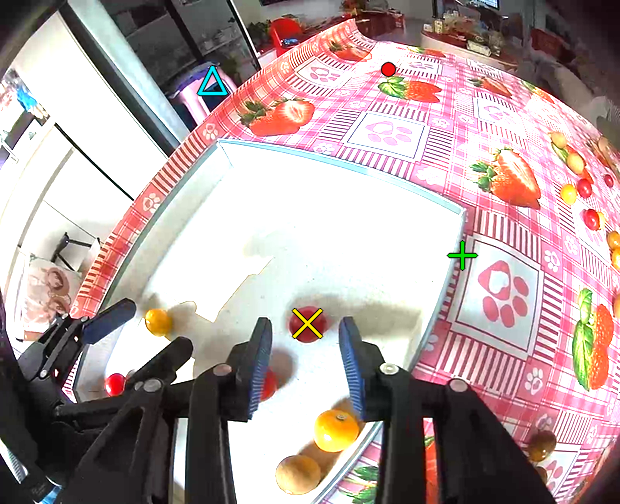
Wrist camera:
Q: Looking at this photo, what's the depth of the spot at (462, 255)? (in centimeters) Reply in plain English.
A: Around 13.4 centimetres.
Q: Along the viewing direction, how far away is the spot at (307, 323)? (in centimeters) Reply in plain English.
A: Somewhere near 12.3 centimetres.
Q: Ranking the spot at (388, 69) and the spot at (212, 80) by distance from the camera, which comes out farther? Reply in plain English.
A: The spot at (212, 80) lies farther out.
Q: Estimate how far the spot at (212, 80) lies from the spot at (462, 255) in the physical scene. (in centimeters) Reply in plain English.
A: Straight line: 135.6 centimetres.
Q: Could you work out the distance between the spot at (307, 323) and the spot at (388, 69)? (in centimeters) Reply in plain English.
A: 38.8 centimetres
